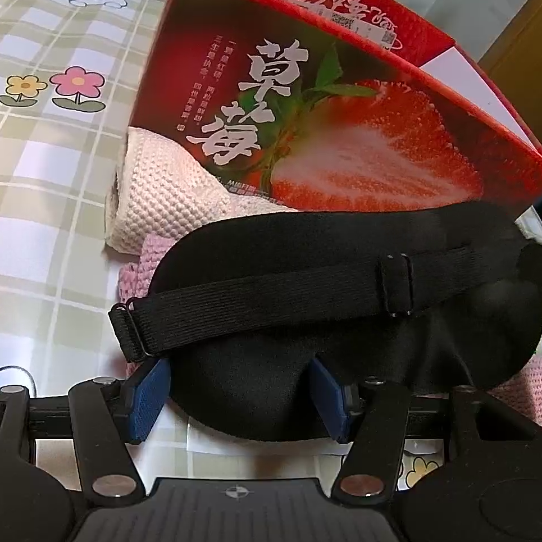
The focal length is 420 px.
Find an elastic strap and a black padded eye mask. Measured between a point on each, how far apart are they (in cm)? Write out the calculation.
Elastic strap: at (274, 296), depth: about 13.9 cm
Black padded eye mask: at (358, 332), depth: about 15.0 cm
Offset in the image plane: about 3.6 cm
Depth offset = 15.0 - 13.9 = 1.1 cm
Distance = sqrt(offset in the image plane^2 + depth offset^2) = sqrt(3.6^2 + 1.1^2) = 3.8 cm
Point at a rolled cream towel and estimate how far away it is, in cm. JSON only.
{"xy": [156, 203], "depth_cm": 19.2}
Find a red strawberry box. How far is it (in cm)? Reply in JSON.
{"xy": [302, 108], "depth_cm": 21.6}
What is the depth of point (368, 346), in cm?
15.1
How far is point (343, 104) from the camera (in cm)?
21.4
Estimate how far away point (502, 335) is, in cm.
16.3
